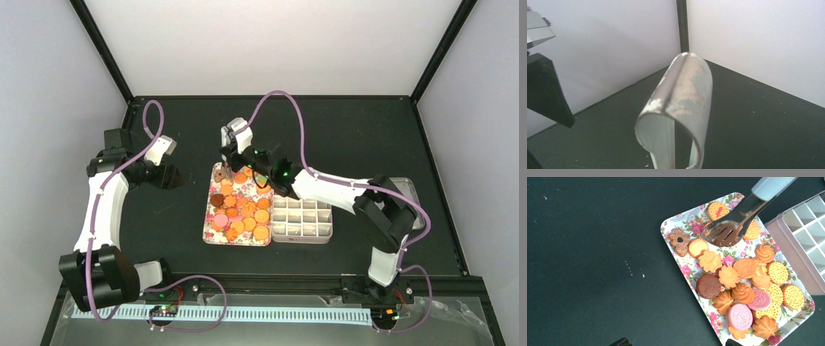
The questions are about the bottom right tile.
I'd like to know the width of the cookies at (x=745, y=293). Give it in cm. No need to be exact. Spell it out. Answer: Four centimetres.
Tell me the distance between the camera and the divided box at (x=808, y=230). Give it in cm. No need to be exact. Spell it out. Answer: Thirty-two centimetres.
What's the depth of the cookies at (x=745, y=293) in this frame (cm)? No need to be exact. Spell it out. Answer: Twenty-seven centimetres.
